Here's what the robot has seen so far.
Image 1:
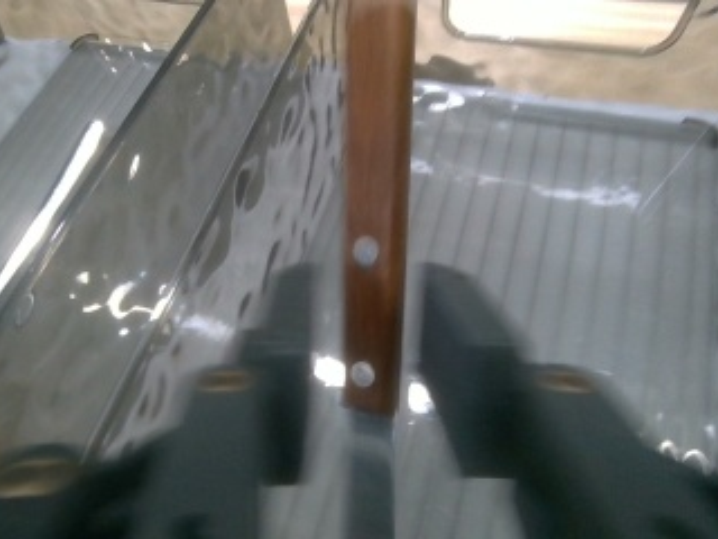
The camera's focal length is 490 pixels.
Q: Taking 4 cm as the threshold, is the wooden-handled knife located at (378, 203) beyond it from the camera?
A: Yep
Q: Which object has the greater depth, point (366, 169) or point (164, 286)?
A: Point (164, 286) is the more distant one.
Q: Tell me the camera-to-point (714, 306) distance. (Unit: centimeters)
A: The depth is 18.0 cm.
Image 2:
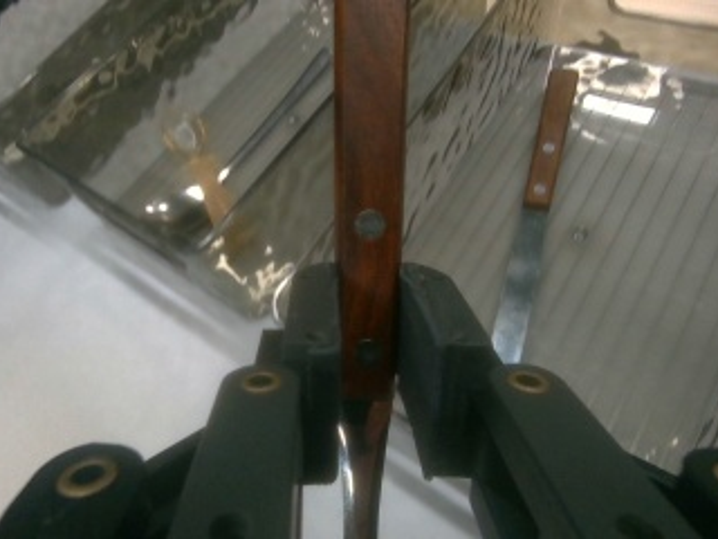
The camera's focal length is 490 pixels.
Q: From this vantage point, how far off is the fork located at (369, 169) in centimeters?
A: The camera is 8.3 cm from the fork located at (369, 169).
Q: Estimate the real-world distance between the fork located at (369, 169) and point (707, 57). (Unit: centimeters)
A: Close to 29.3 cm.
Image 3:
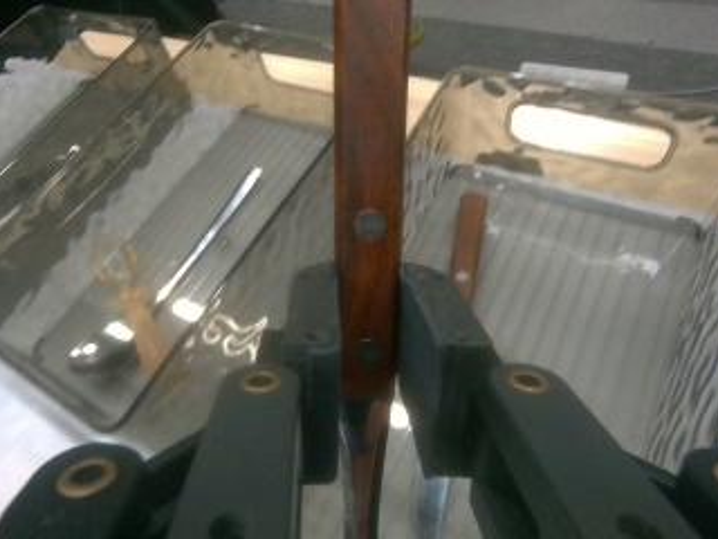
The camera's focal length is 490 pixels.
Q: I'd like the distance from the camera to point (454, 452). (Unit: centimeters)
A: It's 7.6 cm away.
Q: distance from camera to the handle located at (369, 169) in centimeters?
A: 8.3 cm.
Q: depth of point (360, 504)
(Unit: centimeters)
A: Depth: 9.2 cm.
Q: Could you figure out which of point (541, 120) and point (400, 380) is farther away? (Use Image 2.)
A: The more distant is point (541, 120).
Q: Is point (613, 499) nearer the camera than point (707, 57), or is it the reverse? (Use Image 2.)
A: It's point (613, 499).
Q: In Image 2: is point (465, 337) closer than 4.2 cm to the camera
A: Nope
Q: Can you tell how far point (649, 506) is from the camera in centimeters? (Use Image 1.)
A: Roughly 5.1 cm.
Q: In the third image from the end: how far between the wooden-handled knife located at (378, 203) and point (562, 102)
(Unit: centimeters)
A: The distance is about 17.6 cm.
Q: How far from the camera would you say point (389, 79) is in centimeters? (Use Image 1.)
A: It's about 7.9 cm away.
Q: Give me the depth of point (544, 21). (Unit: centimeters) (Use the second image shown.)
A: About 30.9 cm.
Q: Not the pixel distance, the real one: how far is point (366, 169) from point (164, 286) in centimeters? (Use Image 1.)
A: They're about 12.4 cm apart.
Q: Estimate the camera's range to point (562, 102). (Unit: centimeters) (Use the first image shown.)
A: Roughly 22.4 cm from the viewpoint.
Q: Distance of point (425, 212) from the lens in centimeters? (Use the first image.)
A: Around 20.9 cm.
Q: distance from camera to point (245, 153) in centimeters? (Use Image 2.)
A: I'd say 32.2 cm.
